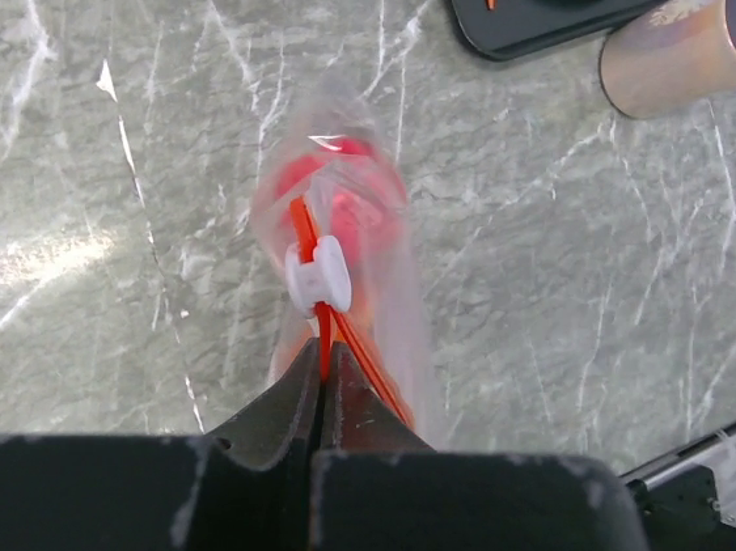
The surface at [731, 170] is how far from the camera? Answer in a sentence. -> From the viewpoint of this photo, the surface at [731, 170] is 54.6 centimeters away.
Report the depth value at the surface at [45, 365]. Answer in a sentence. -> In this image, the depth of the surface at [45, 365] is roughly 31.9 centimeters.
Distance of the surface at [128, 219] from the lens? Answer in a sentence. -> The range from the camera to the surface at [128, 219] is 33.7 centimeters.
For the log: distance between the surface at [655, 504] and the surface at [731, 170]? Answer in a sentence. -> A straight line from the surface at [655, 504] to the surface at [731, 170] would be 35.1 centimeters long.
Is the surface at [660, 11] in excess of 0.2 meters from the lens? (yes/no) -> yes
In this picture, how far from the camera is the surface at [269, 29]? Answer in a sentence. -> The camera sees the surface at [269, 29] at a depth of 37.2 centimeters.
